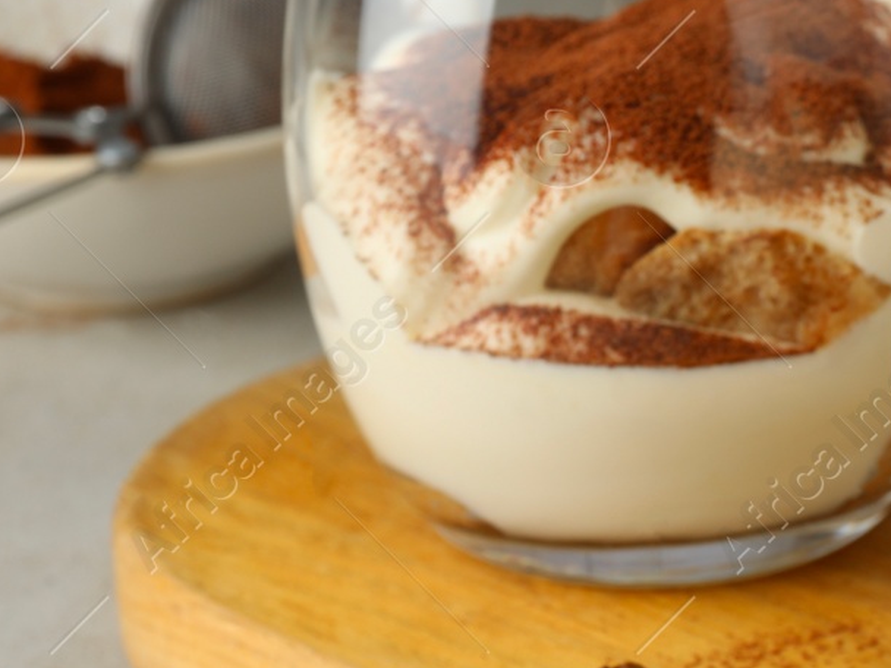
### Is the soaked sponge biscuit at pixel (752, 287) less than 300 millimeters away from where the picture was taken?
no

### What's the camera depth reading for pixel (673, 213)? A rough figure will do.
429 millimeters

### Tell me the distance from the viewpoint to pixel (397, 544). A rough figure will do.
475 millimeters

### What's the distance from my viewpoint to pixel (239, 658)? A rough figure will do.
448 millimeters

